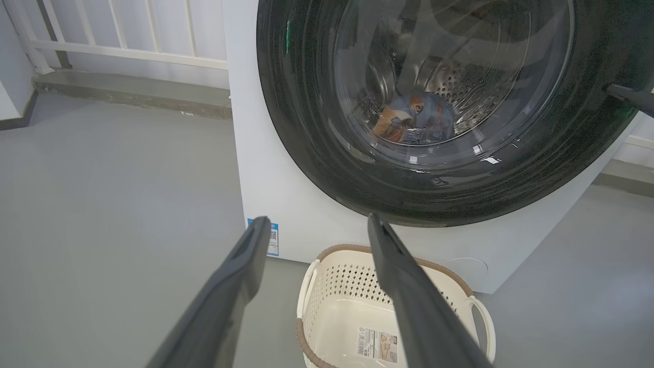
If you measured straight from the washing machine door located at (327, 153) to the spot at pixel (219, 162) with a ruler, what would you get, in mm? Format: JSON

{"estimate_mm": 641}

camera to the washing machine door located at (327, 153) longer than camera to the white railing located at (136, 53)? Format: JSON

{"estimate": false}

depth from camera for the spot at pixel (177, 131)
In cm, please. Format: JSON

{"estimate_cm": 103.1}

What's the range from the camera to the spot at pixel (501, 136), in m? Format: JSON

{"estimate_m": 0.361}

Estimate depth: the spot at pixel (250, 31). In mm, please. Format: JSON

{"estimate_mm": 313}

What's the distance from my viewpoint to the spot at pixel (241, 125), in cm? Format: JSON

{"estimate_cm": 39.4}

